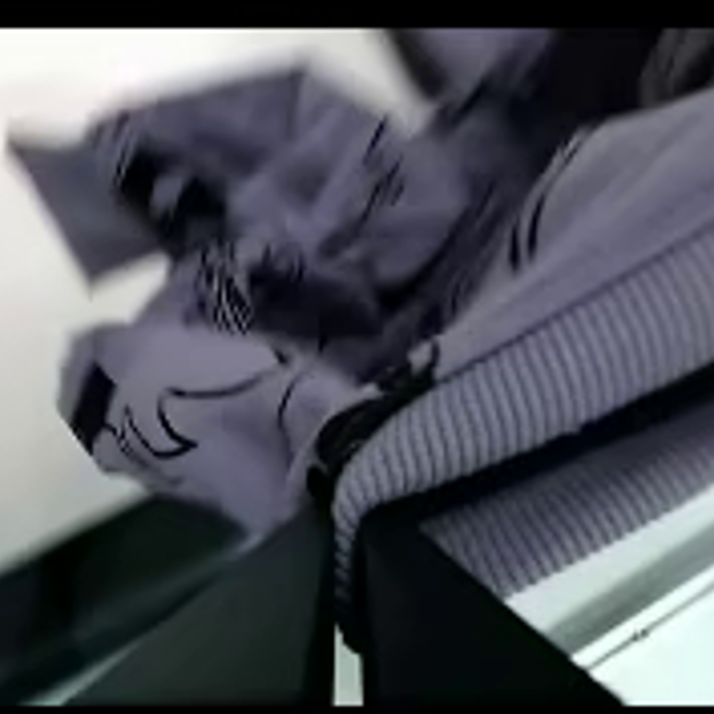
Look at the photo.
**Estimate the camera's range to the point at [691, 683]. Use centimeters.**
53.0 cm

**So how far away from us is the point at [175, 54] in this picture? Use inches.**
19.5 in

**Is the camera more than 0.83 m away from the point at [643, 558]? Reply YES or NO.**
NO

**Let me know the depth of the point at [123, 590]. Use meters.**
0.461 m

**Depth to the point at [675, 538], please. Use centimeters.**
53.4 cm

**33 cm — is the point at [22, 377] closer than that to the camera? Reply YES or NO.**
NO

